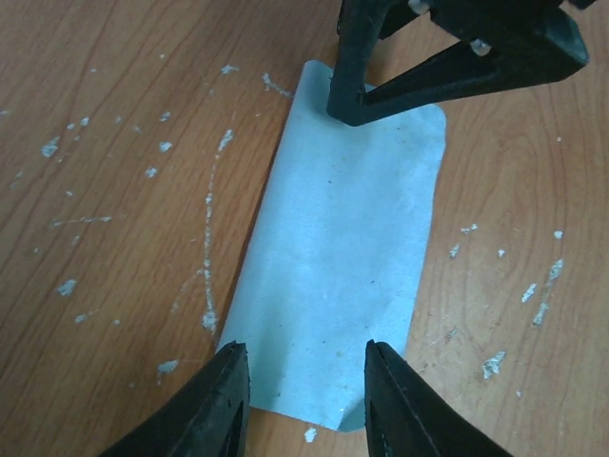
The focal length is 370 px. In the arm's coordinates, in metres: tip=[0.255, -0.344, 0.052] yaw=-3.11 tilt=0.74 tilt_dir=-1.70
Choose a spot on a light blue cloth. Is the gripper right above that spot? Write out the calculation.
Light blue cloth: pixel (328, 283)
Spot straight below the gripper: (290, 358)
Offset right in the picture ≈ 0.015 m
Offset up in the picture ≈ 0.028 m
Picture right, in the arm's axes = (cos(yaw), sin(yaw)) = (cos(-3.11), sin(-3.11)) = (-1.000, -0.032)
Picture up, in the arm's axes = (-sin(yaw), cos(yaw)) = (0.032, -1.000)
Move = offset right · picture right + offset up · picture up = 0.015 · (-1.000, -0.032) + 0.028 · (0.032, -1.000) = (-0.014, -0.028) m
Target = tip + move = (0.255, -0.344) + (-0.014, -0.028) = (0.241, -0.372) m
Length of the move = √((-0.014)² + (-0.028)²) = 0.031 m
Lined up (within 0.02 m)? 0.031 ≥ 0.02, so no
